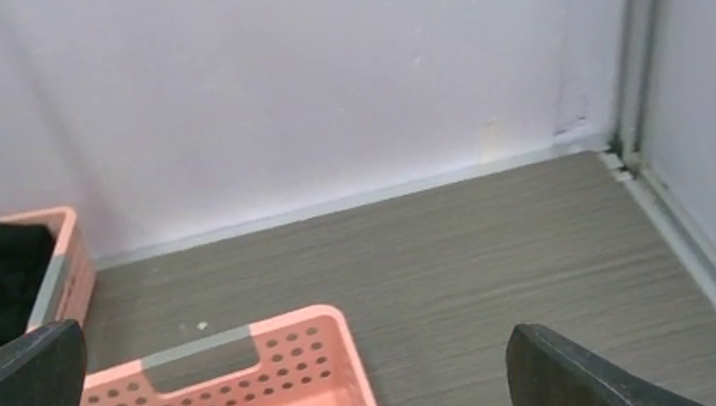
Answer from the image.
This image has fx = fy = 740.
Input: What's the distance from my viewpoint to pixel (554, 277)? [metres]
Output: About 0.616 metres from the camera.
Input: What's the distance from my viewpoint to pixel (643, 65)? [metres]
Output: About 0.699 metres from the camera.
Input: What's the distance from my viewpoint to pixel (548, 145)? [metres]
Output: About 0.755 metres from the camera.
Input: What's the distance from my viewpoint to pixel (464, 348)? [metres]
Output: About 0.574 metres from the camera.
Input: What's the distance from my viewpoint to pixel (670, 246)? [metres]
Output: About 0.622 metres from the camera.
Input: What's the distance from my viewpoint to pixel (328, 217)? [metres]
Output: About 0.717 metres from the camera.
